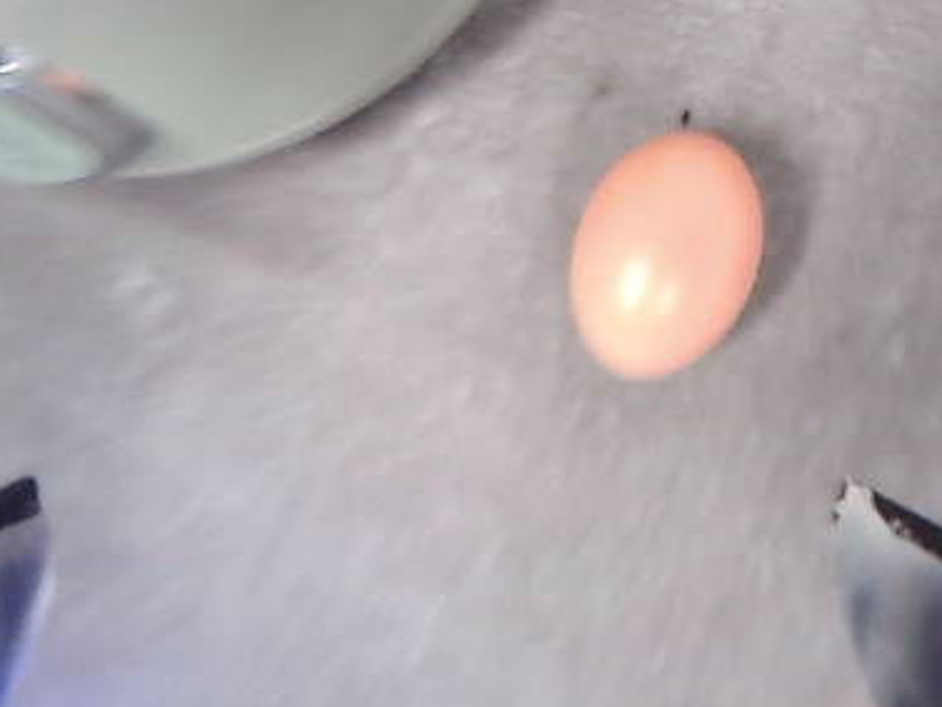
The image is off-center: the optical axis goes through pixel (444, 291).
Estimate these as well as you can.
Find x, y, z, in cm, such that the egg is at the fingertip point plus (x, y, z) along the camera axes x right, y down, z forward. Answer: 5.1, -3.4, 12.5
